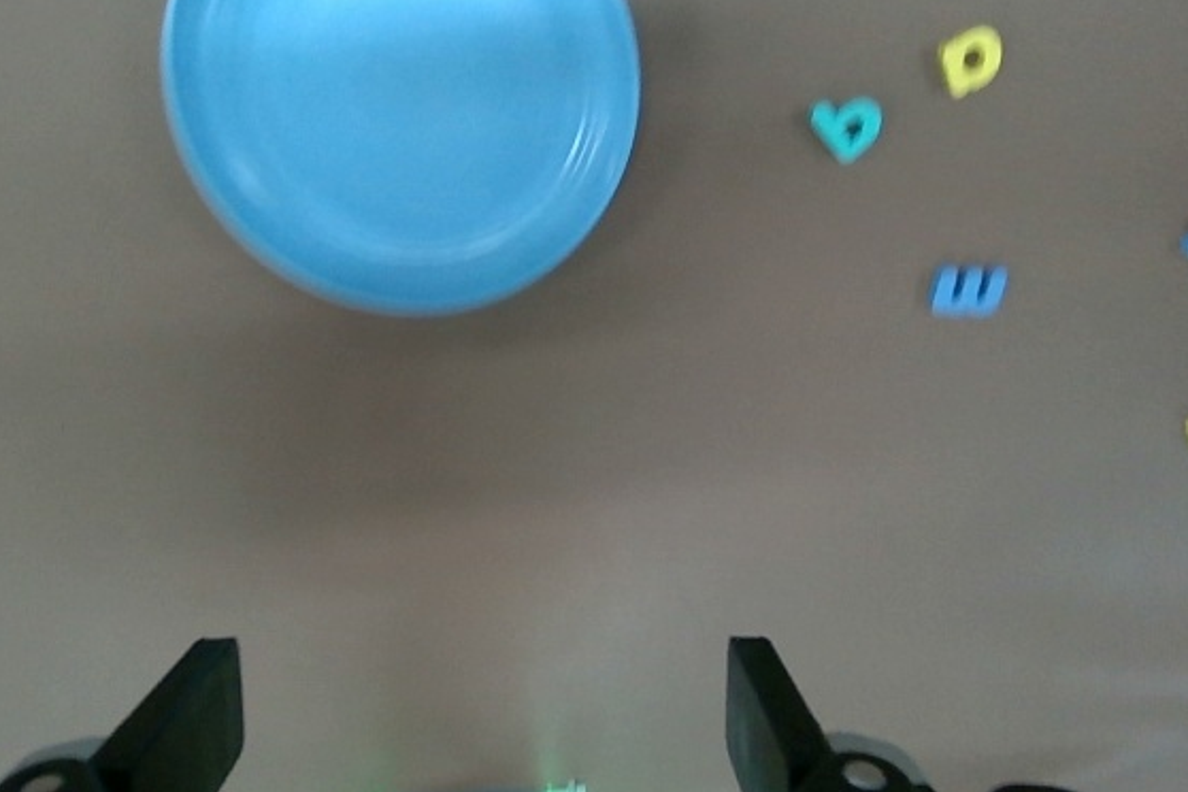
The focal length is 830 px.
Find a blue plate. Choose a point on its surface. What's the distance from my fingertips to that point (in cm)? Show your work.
Where the fingertips would meet: pixel (487, 655), depth ≈ 16.4 cm
Blue plate: pixel (401, 71), depth ≈ 35.9 cm
Ahead = object depth − fingertip depth = 35.9 − 16.4 = 19.5 cm
Right of the fingertips ≈ -5.0 cm
Down from the fingertips ≈ -18.1 cm
Total distance = √(ahead² + right² + down²) = √(19.5² + (-5.0)² + (-18.1)²) = 27.1 cm
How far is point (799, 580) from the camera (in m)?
0.519
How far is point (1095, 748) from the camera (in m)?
0.618
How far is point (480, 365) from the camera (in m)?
0.436
